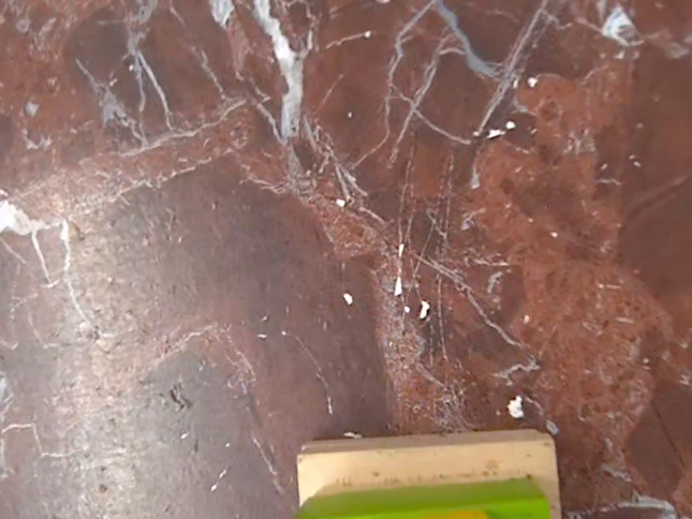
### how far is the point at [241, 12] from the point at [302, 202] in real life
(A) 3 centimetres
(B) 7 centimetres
B

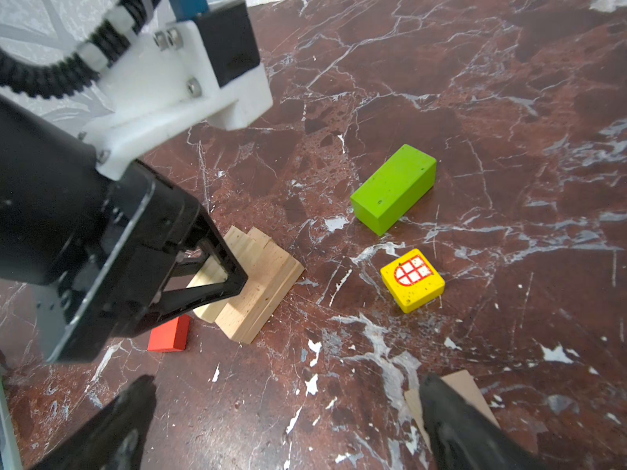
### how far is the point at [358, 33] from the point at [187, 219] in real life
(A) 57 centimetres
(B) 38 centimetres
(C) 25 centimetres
B

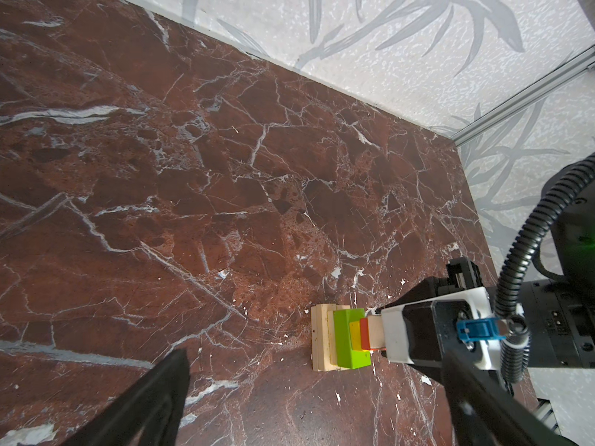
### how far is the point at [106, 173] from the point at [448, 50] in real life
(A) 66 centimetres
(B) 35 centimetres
A

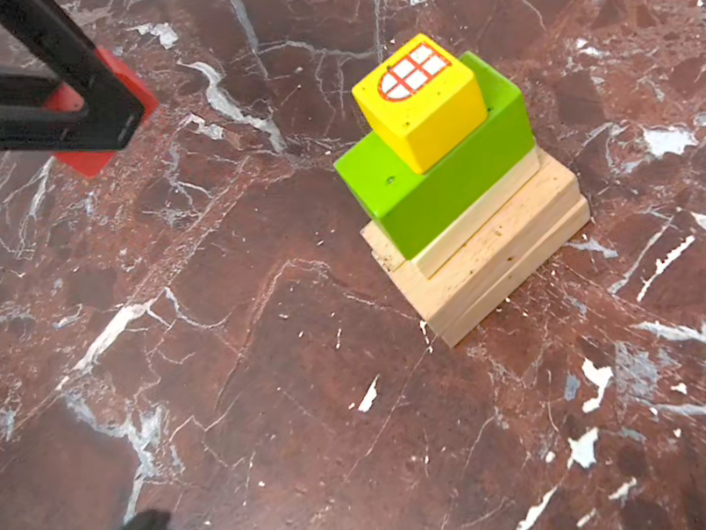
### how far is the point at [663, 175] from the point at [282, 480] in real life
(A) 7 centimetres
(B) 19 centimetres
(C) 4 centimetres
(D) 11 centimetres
B

